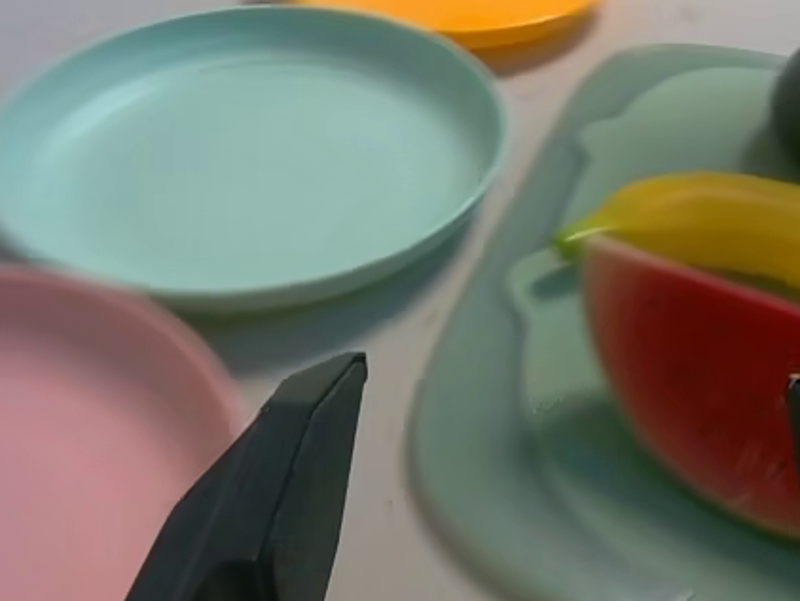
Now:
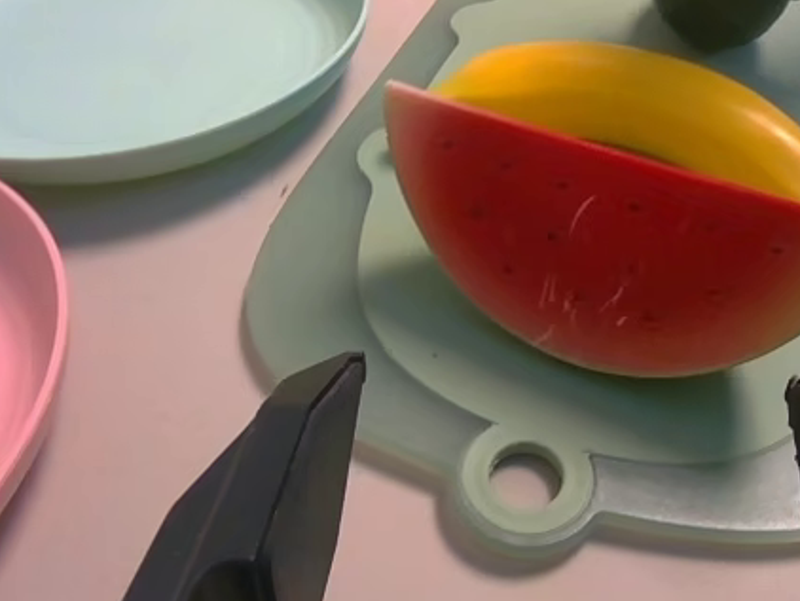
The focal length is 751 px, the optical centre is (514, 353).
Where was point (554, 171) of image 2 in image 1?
[779, 342]
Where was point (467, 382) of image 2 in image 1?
[657, 544]
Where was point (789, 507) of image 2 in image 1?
out of view
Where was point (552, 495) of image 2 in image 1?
out of view
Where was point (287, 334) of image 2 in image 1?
[461, 484]
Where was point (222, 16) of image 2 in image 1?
[352, 129]
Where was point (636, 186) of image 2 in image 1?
out of view
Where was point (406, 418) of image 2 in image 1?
[599, 584]
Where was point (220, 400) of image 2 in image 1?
[400, 559]
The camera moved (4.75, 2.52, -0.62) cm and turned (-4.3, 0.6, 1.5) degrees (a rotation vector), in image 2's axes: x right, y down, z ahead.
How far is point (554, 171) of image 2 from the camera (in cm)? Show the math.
Same point in image 1: (779, 342)
Lens distortion: small
With the camera's turn undone = (779, 342) rotated by (4.3, -0.6, -1.5) degrees = (770, 279)
Parallax in x = 770 − 554 = 216 px
Pixels from centre = 770 − 514 = 256 px
Depth = (focal length × move right − pixels from centre × move ahead) / parallax = (751 × 4.75 − 256 × (-0.62)) / 216 = (3567.25 − (-158.72)) / 216 = 3725.97 / 216 = 17.2 cm
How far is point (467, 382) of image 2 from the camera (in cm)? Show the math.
Same point in image 1: (657, 544)
Lens distortion: small
With the camera's turn undone = (657, 544) rotated by (4.3, -0.6, -1.5) degrees = (651, 481)
Parallax in x = 651 − 467 = 184 px
Pixels from centre = 651 − 514 = 137 px
Depth = (focal length × move right − pixels from centre × move ahead) / parallax = (751 × 4.75 − 137 × (-0.62)) / 184 = (3567.25 − (-84.94)) / 184 = 3652.19 / 184 = 19.8 cm
